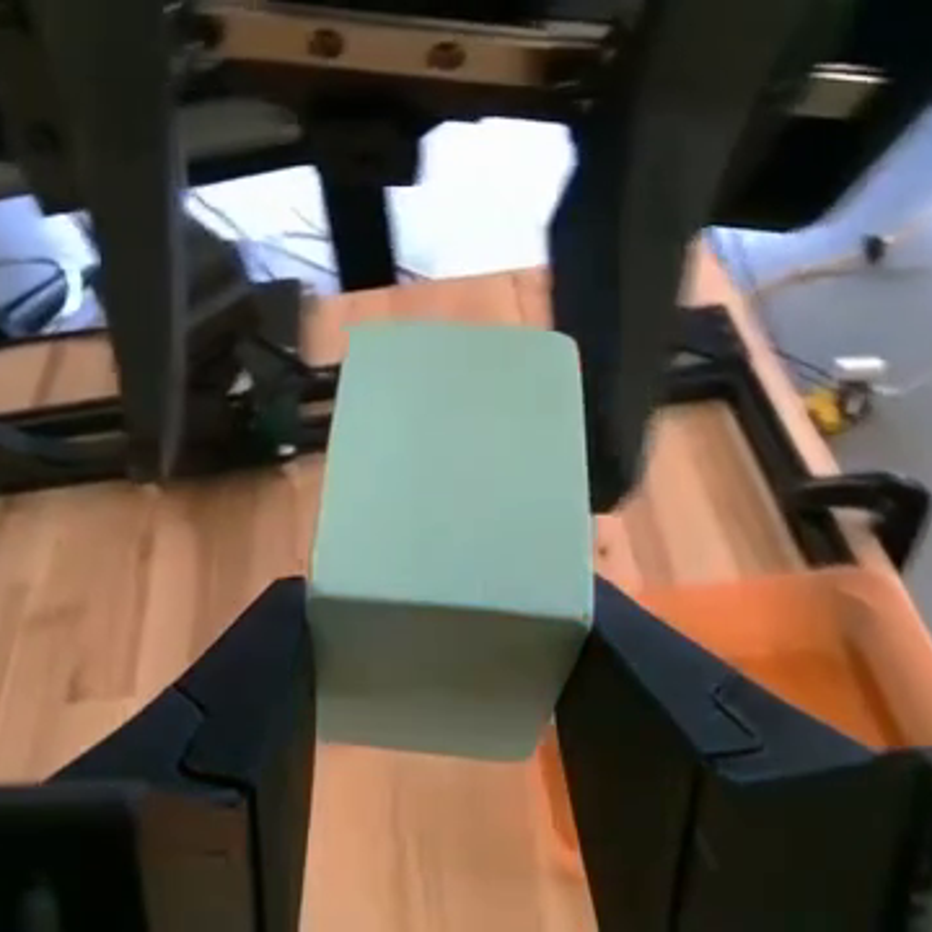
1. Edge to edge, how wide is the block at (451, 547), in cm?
2.9 centimeters
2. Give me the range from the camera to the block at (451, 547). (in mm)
91 millimeters
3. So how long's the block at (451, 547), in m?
0.057 meters
